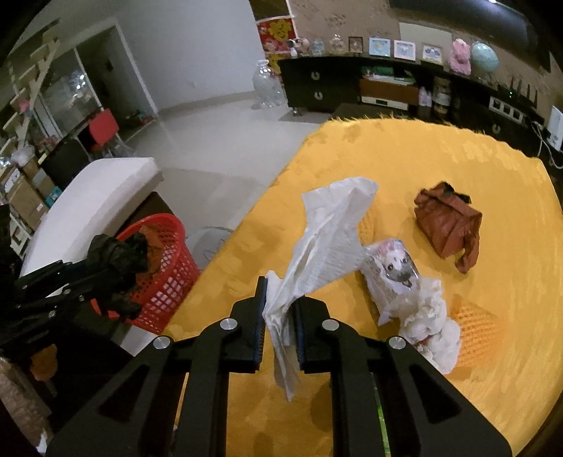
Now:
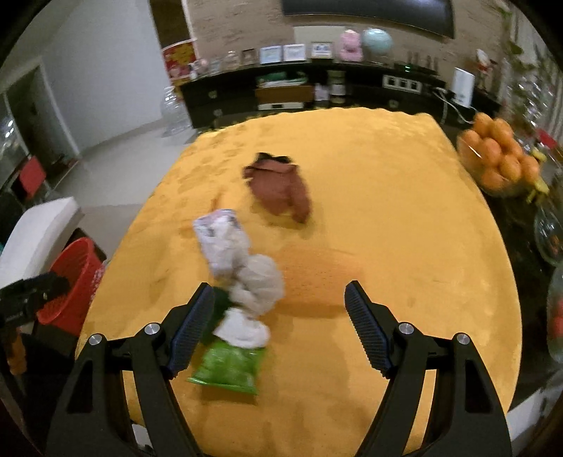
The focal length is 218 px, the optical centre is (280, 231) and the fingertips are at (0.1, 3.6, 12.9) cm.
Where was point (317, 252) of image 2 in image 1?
[480, 315]
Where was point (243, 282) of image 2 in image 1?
[432, 349]
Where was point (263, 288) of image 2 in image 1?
[448, 359]
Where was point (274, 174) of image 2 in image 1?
[456, 213]
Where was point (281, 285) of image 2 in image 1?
[457, 353]
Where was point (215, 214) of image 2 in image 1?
[386, 244]
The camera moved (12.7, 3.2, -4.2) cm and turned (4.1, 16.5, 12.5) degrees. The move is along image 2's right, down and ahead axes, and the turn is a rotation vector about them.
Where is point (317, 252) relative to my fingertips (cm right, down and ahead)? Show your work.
In image 1: (480, 315)
Lens distortion: too large to triangulate
Depth: about 21.8 cm
Right of the camera = (x - centre x) * depth / focal length = (317 - 280) * 21.8 / 218 = 3.7 cm
Down from the camera = (y - centre y) * depth / focal length = (252 - 231) * 21.8 / 218 = 2.1 cm
Offset = (right, down, depth) - fingertips = (3.7, 2.1, 21.8) - (0.1, 3.6, 12.9) = (3.6, -1.5, 8.9) cm
Is that point where the fingertips would close? no
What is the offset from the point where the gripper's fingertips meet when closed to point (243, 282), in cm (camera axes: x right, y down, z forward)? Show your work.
In image 1: (432, 349)
Lens distortion: too large to triangulate
Depth: about 17.7 cm
Right of the camera: about -3.1 cm
Down from the camera: about 4.3 cm
Offset = (right, down, depth) - fingertips = (-3.1, 4.3, 17.7) - (0.1, 3.6, 12.9) = (-3.2, 0.7, 4.8) cm
Is that point where the fingertips would close? no
